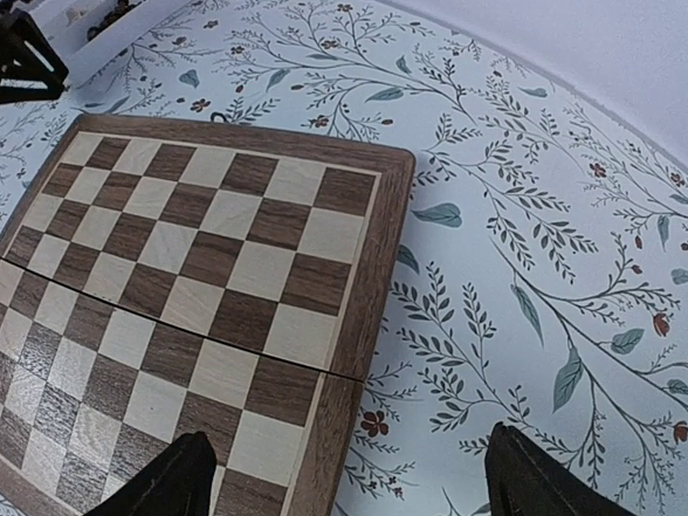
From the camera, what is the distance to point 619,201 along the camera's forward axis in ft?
0.822

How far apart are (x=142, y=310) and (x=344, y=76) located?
241 millimetres

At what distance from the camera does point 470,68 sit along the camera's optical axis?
0.316 m

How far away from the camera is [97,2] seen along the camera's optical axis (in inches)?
17.19

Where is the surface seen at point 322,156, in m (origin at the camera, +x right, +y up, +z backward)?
(-0.013, 0.063, -0.243)

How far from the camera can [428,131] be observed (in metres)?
0.281

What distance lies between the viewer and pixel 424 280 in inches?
9.05

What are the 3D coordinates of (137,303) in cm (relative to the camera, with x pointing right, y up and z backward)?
(-11.5, -2.6, -20.2)

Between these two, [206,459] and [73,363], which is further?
[73,363]

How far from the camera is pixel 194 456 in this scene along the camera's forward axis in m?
0.084

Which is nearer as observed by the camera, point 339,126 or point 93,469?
point 93,469

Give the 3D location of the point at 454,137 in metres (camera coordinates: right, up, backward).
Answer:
(0.082, 0.089, -0.278)

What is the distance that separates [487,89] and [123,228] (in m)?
0.299

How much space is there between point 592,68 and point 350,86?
9.20 inches

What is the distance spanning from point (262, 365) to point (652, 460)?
0.237 m

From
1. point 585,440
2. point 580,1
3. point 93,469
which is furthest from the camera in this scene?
point 580,1

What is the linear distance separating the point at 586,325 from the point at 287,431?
0.183 m

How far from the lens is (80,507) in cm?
15.0

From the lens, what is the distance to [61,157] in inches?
10.15

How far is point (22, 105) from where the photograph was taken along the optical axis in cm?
33.8

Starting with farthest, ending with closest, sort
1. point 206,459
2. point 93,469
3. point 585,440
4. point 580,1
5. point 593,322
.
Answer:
point 580,1
point 593,322
point 585,440
point 93,469
point 206,459

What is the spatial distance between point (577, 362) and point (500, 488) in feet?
0.509

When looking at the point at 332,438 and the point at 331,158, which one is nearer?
the point at 332,438
